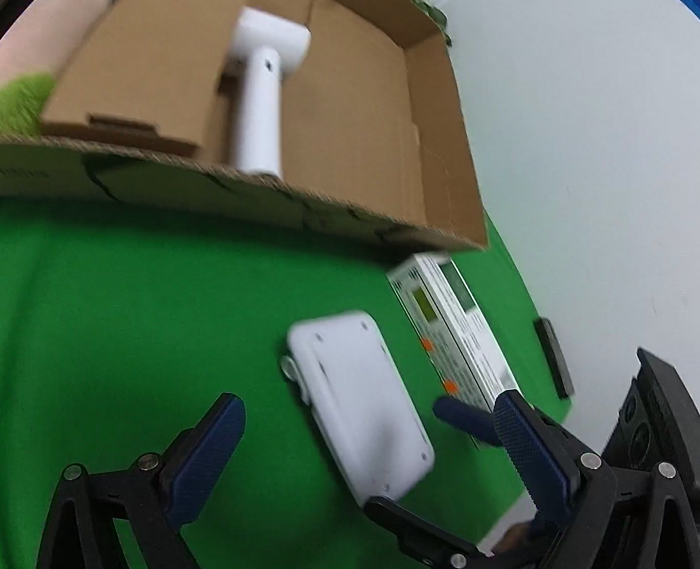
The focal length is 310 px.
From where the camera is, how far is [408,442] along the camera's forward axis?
0.167 meters

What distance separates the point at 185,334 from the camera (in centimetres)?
13.5

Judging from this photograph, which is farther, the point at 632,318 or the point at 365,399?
the point at 632,318

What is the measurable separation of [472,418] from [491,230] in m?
0.518

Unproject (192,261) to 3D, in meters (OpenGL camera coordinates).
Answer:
(-0.086, 0.014, -0.155)

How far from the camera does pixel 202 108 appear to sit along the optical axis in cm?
11.2

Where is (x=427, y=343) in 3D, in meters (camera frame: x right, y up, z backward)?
(0.063, -0.048, -0.249)

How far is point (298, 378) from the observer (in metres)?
0.156

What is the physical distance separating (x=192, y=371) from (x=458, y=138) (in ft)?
1.098

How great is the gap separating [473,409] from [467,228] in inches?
7.11

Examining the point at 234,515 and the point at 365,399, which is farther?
the point at 365,399

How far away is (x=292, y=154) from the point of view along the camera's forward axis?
222 mm

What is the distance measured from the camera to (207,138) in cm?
16.9

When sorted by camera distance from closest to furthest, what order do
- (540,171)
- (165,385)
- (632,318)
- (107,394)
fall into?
(107,394), (165,385), (632,318), (540,171)

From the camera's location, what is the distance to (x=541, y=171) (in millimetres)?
591

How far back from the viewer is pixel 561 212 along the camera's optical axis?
559 mm

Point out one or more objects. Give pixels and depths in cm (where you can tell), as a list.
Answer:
- box (435,236): 22.0 cm
- white wall (624,154)

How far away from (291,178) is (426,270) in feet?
0.412
